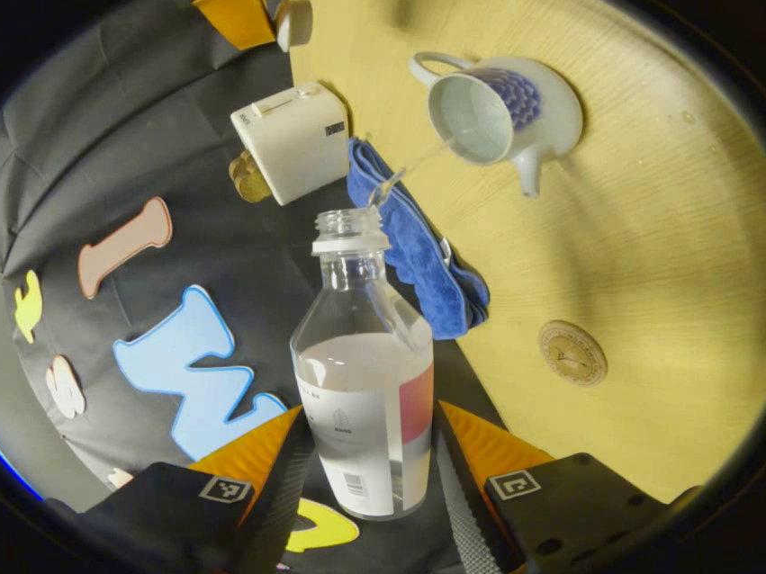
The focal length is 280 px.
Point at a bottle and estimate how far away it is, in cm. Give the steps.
Location: (360, 341)
Endpoints: (296, 375), (432, 354)
Size in pixels = √((432 - 296)² + (375 - 354)²) = 138 px
Physical size ≈ 5.3 cm
Depth = focal length × physical size / size in pixels = 280 × 5.3 / 138 = 10.8 cm
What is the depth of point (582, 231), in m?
0.17
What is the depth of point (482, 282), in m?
0.35
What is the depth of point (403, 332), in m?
0.10
